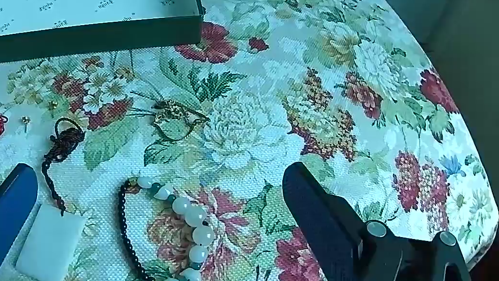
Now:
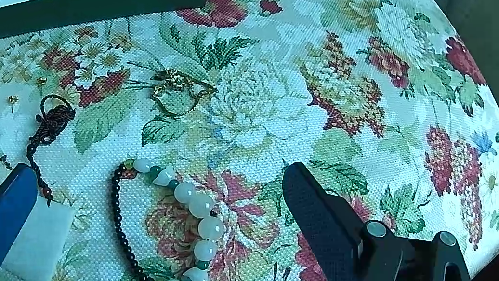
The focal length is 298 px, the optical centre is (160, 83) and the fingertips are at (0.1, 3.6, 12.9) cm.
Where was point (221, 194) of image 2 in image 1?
[212, 208]
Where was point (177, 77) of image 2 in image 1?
[175, 107]
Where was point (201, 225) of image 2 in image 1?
[195, 233]
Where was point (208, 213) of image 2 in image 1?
[201, 223]
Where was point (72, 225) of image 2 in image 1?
[82, 233]
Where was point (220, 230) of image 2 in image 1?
[211, 237]
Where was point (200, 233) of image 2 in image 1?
[194, 239]
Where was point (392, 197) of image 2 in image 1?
[360, 213]
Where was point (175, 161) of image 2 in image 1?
[173, 179]
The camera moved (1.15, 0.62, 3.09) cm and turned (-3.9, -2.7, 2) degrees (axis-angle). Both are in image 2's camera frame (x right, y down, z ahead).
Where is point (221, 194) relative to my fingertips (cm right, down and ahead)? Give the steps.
Match in image 1: (212, 208)
Lens distortion: too large to triangulate
Estimated depth ≈ 16.0 cm
Right of the camera ≈ 3.5 cm
Down from the camera ≈ 6.4 cm
From the fingertips = (right, down, depth) - fingertips = (3.5, 6.4, 16.0) - (0.1, 3.6, 12.9) = (3.4, 2.8, 3.1) cm
Would the fingertips close on that exact spot? no
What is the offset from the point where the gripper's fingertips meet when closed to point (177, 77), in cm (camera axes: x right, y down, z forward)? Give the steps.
Match in image 1: (175, 107)
Lens distortion: small
Corrected for the turn = (175, 107) rotated by (3.9, 2.7, -2) degrees = (190, 86)
Disparity in x = 190 - 177 = 13 px
Pixels from centre = 190 - 160 = 30 px
Depth = (focal length × move right - pixels from centre × move ahead) / disparity = (298 × 1.15 - 30 × 3.09) / 13 = (342.7 - 92.7) / 13 = 250 / 13 = 19.2 cm
Right of the camera = (x - centre x) × depth / focal length = (177 - 160) × 19.2 / 298 = 1.1 cm
Down from the camera = (y - centre y) × depth / focal length = (77 - 83) × 19.2 / 298 = -0.4 cm
From the fingertips = (right, down, depth) - fingertips = (1.1, -0.4, 19.2) - (0.1, 3.6, 12.9) = (1.0, -4.0, 6.3) cm
Would the fingertips close on that exact spot? no
